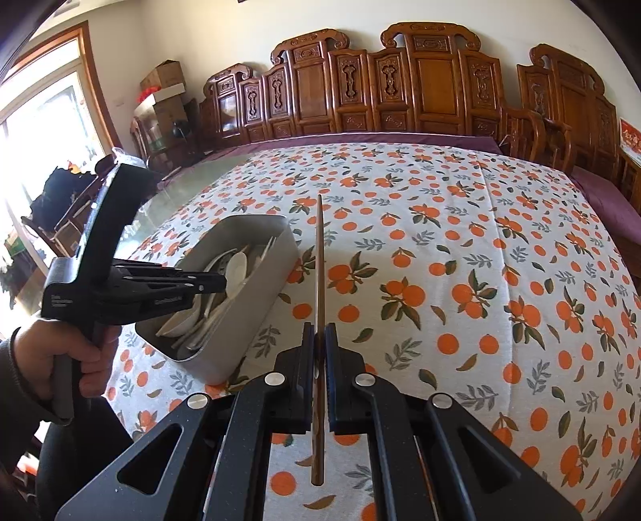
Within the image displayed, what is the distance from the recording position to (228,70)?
1255mm

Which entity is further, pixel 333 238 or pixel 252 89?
pixel 252 89

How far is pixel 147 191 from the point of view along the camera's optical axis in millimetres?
126

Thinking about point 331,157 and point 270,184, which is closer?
point 270,184

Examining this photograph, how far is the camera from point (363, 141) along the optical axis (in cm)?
101.5

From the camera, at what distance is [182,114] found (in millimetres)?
1518

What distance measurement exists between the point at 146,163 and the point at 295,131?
3.868 ft

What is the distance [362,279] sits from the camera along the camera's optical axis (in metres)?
0.27

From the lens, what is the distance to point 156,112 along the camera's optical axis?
1313 mm

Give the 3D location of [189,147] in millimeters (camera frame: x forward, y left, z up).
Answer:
(1581, 1028, 971)

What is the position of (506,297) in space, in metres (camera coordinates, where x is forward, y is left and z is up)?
(0.206, -0.200, -0.029)

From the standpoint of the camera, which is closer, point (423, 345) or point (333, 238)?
point (423, 345)

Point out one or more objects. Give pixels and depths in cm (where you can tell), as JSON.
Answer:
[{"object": "orange-printed tablecloth", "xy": [461, 249], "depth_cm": 27.1}, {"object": "dark brown chopstick", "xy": [319, 257]}]

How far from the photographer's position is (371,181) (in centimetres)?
44.3

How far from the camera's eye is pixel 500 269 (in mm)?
234

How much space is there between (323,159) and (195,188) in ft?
1.34

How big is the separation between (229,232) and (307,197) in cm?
16.7

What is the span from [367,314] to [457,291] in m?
0.10
